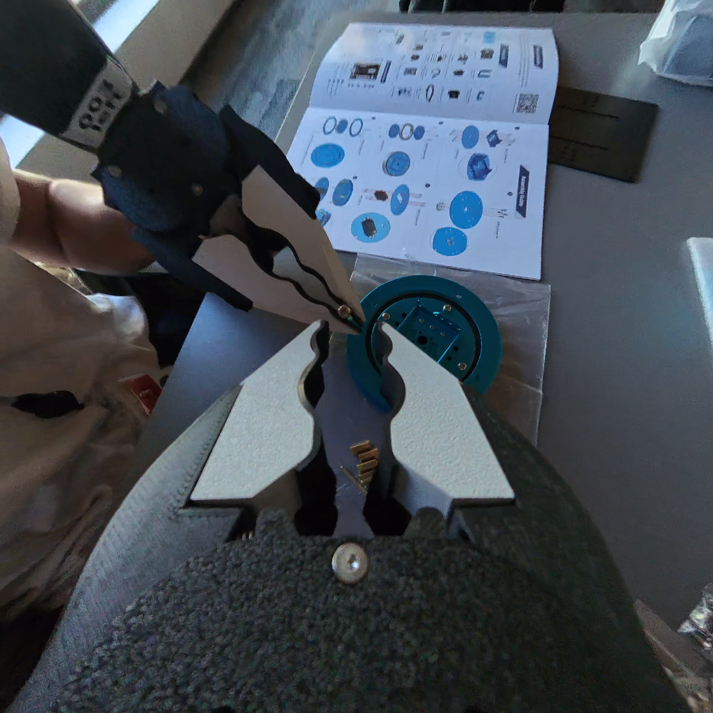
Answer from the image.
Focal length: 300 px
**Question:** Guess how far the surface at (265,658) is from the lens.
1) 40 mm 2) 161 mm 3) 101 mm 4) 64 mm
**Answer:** 1) 40 mm

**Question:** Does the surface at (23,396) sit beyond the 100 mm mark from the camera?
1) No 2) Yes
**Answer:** 2) Yes

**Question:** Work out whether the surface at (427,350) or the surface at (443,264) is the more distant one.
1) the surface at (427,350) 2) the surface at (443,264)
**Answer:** 2) the surface at (443,264)

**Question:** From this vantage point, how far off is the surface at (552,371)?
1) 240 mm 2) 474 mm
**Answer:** 1) 240 mm

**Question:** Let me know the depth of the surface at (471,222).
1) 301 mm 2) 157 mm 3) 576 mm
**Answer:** 1) 301 mm

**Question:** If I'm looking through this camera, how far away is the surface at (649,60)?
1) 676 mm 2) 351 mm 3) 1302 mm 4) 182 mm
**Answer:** 2) 351 mm

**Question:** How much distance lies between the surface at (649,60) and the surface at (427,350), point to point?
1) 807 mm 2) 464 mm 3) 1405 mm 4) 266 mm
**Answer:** 2) 464 mm

